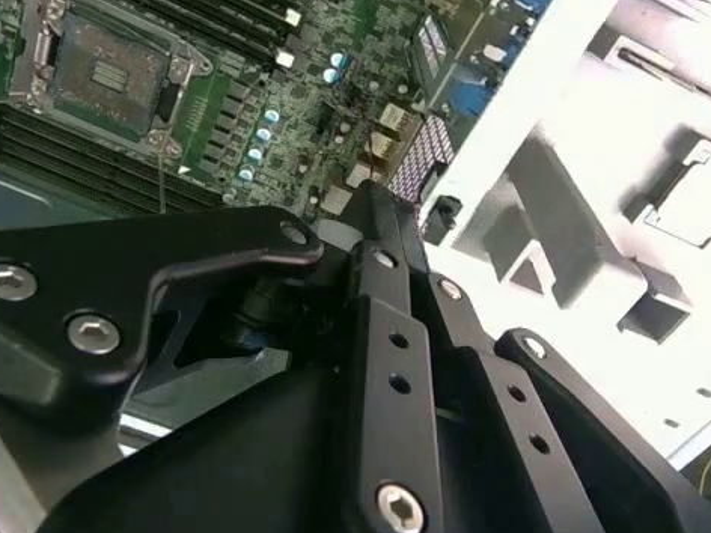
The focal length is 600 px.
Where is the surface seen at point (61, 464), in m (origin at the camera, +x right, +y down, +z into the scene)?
(-0.033, 0.022, 0.065)

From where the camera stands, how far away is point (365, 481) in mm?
65

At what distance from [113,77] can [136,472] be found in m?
0.317

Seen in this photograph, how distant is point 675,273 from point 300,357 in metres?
0.384

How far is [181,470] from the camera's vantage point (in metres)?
0.065

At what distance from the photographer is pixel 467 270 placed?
0.420 m

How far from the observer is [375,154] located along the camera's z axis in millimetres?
338

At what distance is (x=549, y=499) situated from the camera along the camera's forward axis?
0.244 ft

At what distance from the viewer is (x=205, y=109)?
340mm

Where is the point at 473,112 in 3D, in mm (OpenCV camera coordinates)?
(42, -55, 213)

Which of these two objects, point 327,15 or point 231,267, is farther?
point 327,15

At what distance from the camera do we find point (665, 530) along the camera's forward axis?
8.7 centimetres

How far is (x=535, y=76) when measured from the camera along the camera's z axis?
0.589 feet

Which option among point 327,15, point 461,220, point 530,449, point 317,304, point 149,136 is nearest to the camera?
point 530,449

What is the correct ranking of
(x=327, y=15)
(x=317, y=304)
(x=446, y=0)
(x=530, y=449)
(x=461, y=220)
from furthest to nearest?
(x=327, y=15) > (x=446, y=0) > (x=461, y=220) > (x=317, y=304) > (x=530, y=449)

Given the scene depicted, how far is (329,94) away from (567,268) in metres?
0.162

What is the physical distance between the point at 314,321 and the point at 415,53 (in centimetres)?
23.2

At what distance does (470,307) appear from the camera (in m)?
0.123

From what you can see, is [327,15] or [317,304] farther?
[327,15]

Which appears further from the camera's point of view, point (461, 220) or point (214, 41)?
point (214, 41)

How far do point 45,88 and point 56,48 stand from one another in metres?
0.025

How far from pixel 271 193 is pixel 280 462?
0.310 m

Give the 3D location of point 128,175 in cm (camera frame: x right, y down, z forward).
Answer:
(-14.0, -5.6, 36.3)
